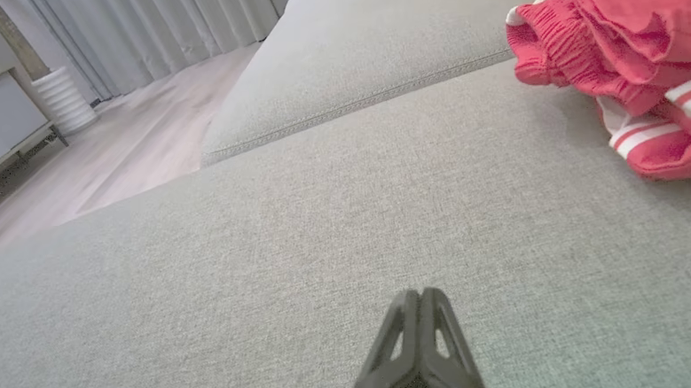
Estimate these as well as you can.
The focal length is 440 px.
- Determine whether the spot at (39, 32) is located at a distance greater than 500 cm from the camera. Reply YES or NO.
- NO
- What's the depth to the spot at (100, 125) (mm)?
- 3170 mm
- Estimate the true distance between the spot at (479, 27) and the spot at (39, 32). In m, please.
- 3.855 m
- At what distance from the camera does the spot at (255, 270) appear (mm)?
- 242 mm
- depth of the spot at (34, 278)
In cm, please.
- 35.7 cm
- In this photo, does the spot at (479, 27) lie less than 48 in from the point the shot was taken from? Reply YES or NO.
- YES
